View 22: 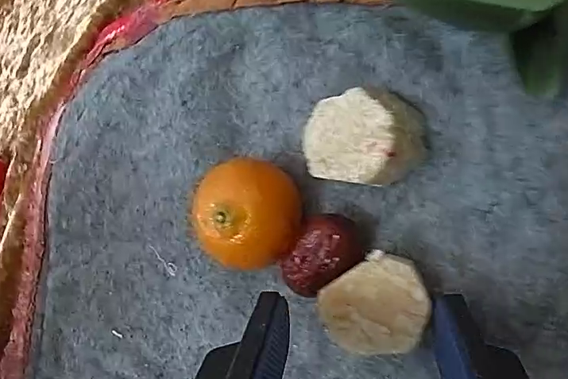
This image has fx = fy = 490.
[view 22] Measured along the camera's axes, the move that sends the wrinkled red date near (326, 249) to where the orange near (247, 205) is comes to 0.9 inches left, 0.5 inches up and 0.0 inches forward.
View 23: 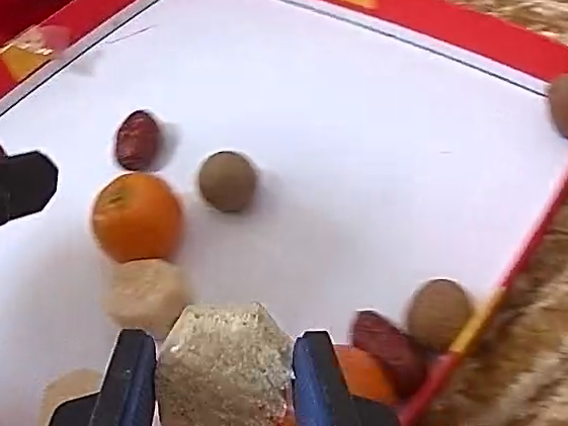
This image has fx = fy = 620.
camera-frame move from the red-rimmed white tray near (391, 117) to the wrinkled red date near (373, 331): 1.0 inches left, 2.9 inches down and 2.8 inches back
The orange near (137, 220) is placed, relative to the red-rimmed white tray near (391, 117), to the left in this shot.
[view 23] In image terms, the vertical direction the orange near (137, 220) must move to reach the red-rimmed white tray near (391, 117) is up.
